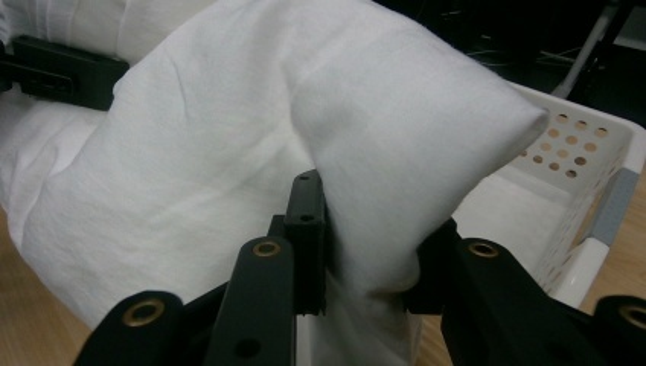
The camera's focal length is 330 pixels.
the spot at pixel (479, 281) depth value:
61 mm.
measured depth of the spot at pixel (541, 195):
315 mm.
the spot at pixel (163, 92) ↔ the spot at pixel (479, 281) distance:
124 mm.
d(the spot at pixel (541, 195), the spot at pixel (156, 75)):
337 mm.
depth to the spot at pixel (34, 77):
137 mm.
